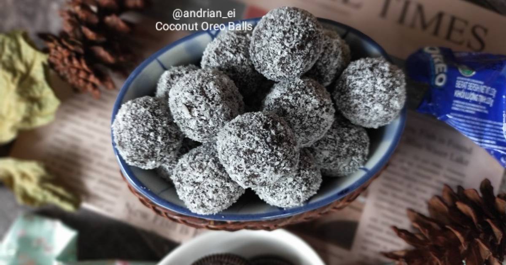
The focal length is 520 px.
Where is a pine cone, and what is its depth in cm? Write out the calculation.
Location: (74, 64)
Edges: (41, 33), (111, 88)
Apparent size = sqrt((111 - 41)^2 + (88 - 33)^2) = 89 px
Actual size ≈ 5.4 cm
Depth = focal length * actual size / apparent size = 520 * 5.4 / 89 = 31.6 cm
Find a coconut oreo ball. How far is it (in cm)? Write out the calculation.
Location: (257, 148)
Edges: (216, 144), (298, 153)
Apparent size = sqrt((298 - 216)^2 + (153 - 144)^2) = 82 px
Actual size ≈ 3.5 cm
Depth = focal length * actual size / apparent size = 520 * 3.5 / 82 = 22.2 cm
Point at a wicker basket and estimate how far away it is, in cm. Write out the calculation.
Location: (253, 223)
Edges: (147, 207), (380, 173)
Apparent size = sqrt((380 - 147)^2 + (207 - 173)^2) = 235 px
Actual size ≈ 11.7 cm
Depth = focal length * actual size / apparent size = 520 * 11.7 / 235 = 25.9 cm
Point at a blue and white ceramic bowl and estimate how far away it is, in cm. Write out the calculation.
Location: (250, 200)
Edges: (112, 117), (395, 145)
Apparent size = sqrt((395 - 112)^2 + (145 - 117)^2) = 284 px
Actual size ≈ 14.1 cm
Depth = focal length * actual size / apparent size = 520 * 14.1 / 284 = 25.8 cm
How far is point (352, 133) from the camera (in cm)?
25.2
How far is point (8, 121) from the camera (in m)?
0.331
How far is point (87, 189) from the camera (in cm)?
34.0
